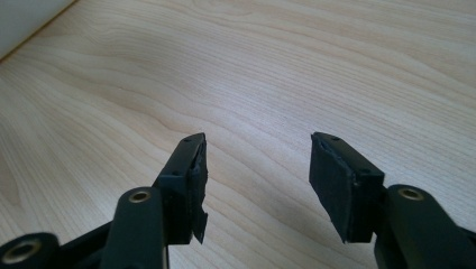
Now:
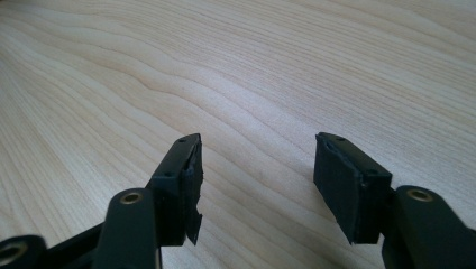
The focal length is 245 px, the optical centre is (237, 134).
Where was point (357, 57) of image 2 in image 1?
[358, 98]
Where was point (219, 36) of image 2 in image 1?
[231, 78]
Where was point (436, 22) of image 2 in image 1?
[427, 65]
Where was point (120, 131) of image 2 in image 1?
[145, 170]
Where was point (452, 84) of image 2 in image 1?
[446, 124]
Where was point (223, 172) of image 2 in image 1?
[243, 209]
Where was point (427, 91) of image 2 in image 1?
[423, 130]
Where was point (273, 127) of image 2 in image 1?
[285, 166]
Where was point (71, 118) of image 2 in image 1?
[98, 157]
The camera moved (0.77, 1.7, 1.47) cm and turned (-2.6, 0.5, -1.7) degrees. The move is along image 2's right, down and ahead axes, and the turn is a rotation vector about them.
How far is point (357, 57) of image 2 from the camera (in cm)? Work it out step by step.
Same point in image 1: (358, 98)
Lens distortion: small
Corrected for the turn = (358, 98) rotated by (2.6, -0.5, 1.7) degrees = (357, 90)
Disparity in y = 90 - 57 = 33 px
Pixels from centre = 90 - 134 = -44 px
Depth = (focal length · move down - pixels from centre · move ahead) / disparity = (245 · 1.7 - (-44) · 1.47) / 33 = (416.5 - (-64.68)) / 33 = 481.18 / 33 = 14.6 cm
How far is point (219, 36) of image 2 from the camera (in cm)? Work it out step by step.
Same point in image 1: (231, 78)
Lens distortion: small
Corrected for the turn = (231, 78) rotated by (2.6, -0.5, 1.7) degrees = (231, 66)
Disparity in y = 66 - 36 = 30 px
Pixels from centre = 66 - 134 = -68 px
Depth = (focal length · move down - pixels from centre · move ahead) / disparity = (245 · 1.7 - (-68) · 1.47) / 30 = (416.5 - (-99.96)) / 30 = 516.46 / 30 = 17.2 cm
